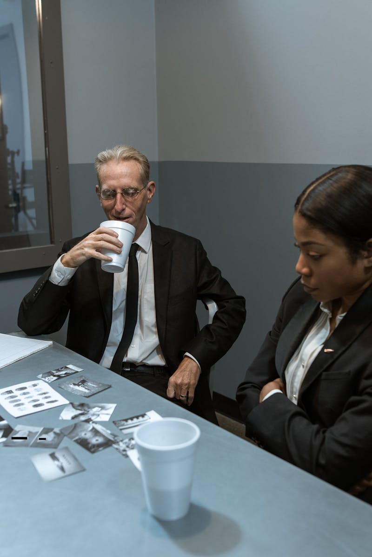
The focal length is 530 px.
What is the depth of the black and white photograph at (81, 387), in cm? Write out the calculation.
Edges: (58, 384), (110, 386)
Actual size ≈ 14.2 cm
Size in the image = √((110 - 58)² + (386 - 384)²) = 52 px
Distance = focal length · actual size / size in the image = 530 · 14.2 / 52 = 144.7 cm
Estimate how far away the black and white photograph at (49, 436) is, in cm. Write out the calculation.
Edges: (30, 447), (64, 436)
Actual size ≈ 7.9 cm
Size in the image = √((64 - 30)² + (447 - 436)²) = 36 px
Distance = focal length · actual size / size in the image = 530 · 7.9 / 36 = 116.3 cm
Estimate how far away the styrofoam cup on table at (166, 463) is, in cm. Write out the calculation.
Edges: (162, 418), (181, 518)
Actual size ≈ 16.7 cm
Size in the image = √((181 - 162)² + (518 - 418)²) = 102 px
Distance = focal length · actual size / size in the image = 530 · 16.7 / 102 = 86.8 cm
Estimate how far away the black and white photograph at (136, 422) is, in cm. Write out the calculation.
Edges: (117, 428), (161, 416)
Actual size ≈ 10.7 cm
Size in the image = √((161 - 117)² + (428 - 416)²) = 46 px
Distance = focal length · actual size / size in the image = 530 · 10.7 / 46 = 123.3 cm
